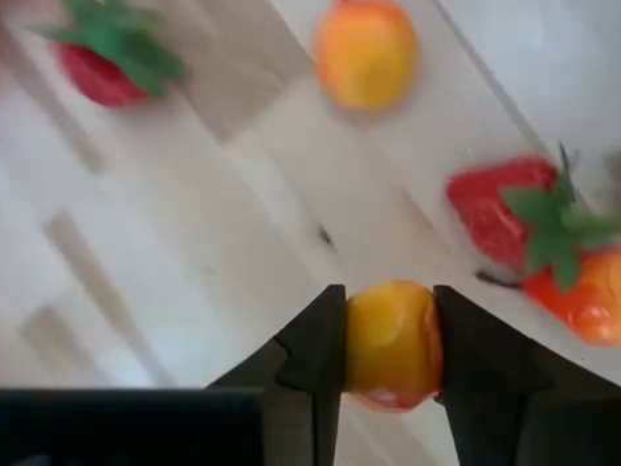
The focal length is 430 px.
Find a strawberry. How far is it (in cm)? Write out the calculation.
Pixel: (506, 216)
Opposite edges: (478, 248), (508, 160)
Size in pixels = √((508 − 478)² + (248 − 160)²) = 93 px
True size ≈ 2.6 cm
Distance = focal length × true size / size in pixels = 430 × 2.6 / 93 = 12.0 cm
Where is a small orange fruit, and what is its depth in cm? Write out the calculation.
Pixel: (389, 340)
Opposite edges: (392, 409), (397, 281)
Size in pixels = √((397 − 392)² + (409 − 281)²) = 128 px
True size ≈ 2.7 cm
Distance = focal length × true size / size in pixels = 430 × 2.7 / 128 = 9.1 cm
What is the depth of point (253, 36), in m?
0.151
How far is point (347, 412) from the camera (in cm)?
16.4
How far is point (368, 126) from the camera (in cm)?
14.7
